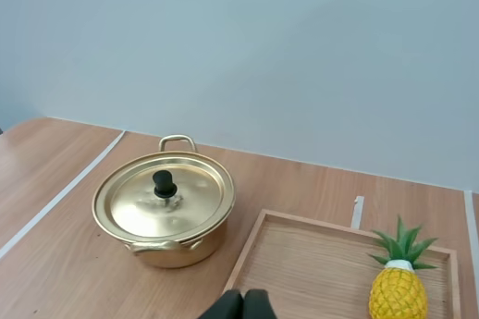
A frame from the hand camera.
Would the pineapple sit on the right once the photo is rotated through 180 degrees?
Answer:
No
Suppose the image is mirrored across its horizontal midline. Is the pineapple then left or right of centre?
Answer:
Right
